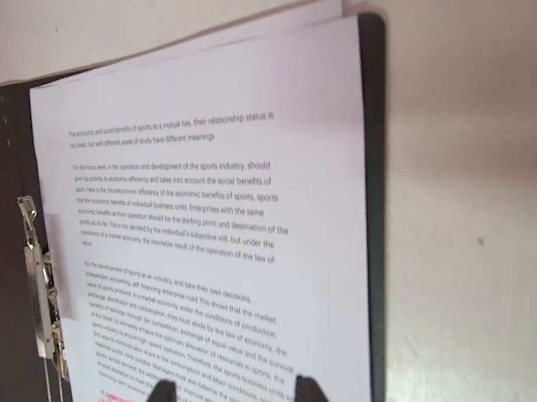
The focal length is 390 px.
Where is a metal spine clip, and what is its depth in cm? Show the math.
Location: (40, 275)
Edge pixels: (27, 195), (52, 363)
Apparent size = √((52 - 27)² + (363 - 195)²) = 170 px
Actual size ≈ 11.9 cm
Depth = focal length × actual size / apparent size = 390 × 11.9 / 170 = 27.3 cm
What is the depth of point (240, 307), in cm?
18.4
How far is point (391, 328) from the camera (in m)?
0.144
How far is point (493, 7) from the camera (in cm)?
11.3
